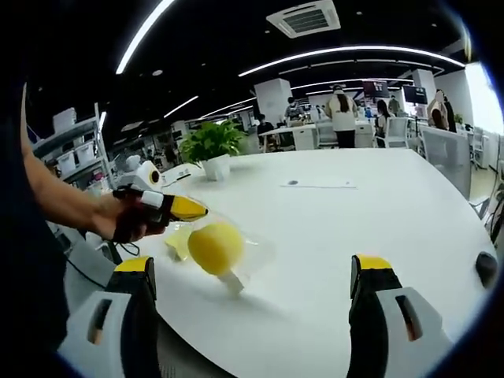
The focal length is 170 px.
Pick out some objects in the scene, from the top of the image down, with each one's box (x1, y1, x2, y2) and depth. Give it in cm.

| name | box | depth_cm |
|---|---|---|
| black monitor | [363, 81, 390, 98] | 203.0 |
| white office chair | [315, 119, 338, 149] | 286.8 |
| green potted plant | [180, 120, 245, 180] | 81.6 |
| black monitor | [158, 134, 169, 143] | 529.9 |
| clear plastic bag | [187, 209, 275, 294] | 19.5 |
| yellow round object | [187, 223, 244, 276] | 19.3 |

